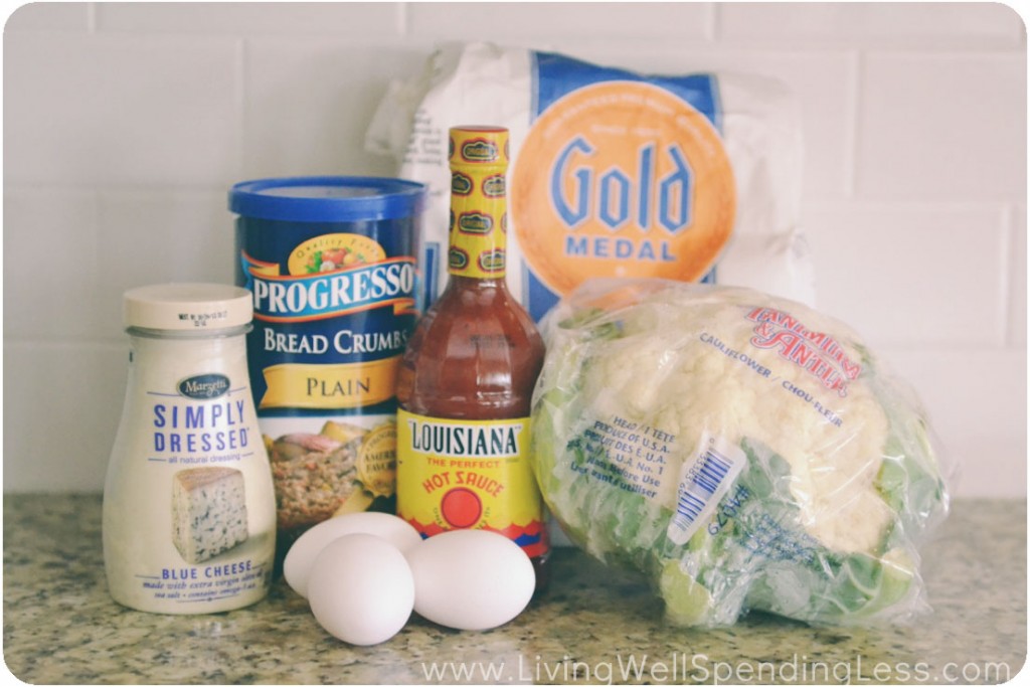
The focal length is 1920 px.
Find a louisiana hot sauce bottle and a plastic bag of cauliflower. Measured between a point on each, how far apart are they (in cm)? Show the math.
Louisiana hot sauce bottle: at (471, 374), depth: about 86.4 cm
Plastic bag of cauliflower: at (733, 453), depth: about 82.7 cm
Difference in the image plane: about 11.8 cm
Depth difference = 86.4 - 82.7 = 3.7 cm
Straight-line distance = sqrt(difference in the image plane^2 + depth difference^2) = sqrt(11.8^2 + 3.7^2) = 12.4 cm
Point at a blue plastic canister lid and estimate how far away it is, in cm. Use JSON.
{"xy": [328, 199], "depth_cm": 86.0}
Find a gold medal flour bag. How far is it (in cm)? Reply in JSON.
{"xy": [612, 170], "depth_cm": 94.9}
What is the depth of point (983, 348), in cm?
102.0
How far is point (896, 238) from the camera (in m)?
1.007
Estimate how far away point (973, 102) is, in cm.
99.4
